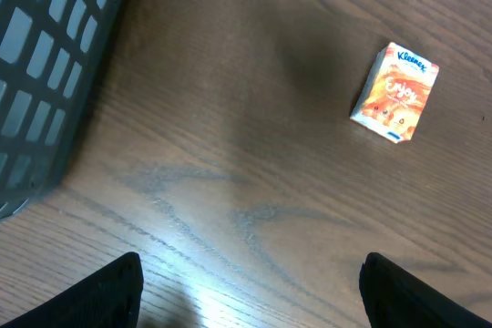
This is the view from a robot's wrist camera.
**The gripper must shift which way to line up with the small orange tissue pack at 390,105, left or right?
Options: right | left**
right

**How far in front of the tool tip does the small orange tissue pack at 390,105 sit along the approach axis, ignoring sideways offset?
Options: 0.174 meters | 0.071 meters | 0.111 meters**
0.174 meters

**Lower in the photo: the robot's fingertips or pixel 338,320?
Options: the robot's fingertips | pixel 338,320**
pixel 338,320

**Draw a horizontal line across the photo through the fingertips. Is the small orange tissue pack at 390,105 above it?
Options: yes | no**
yes

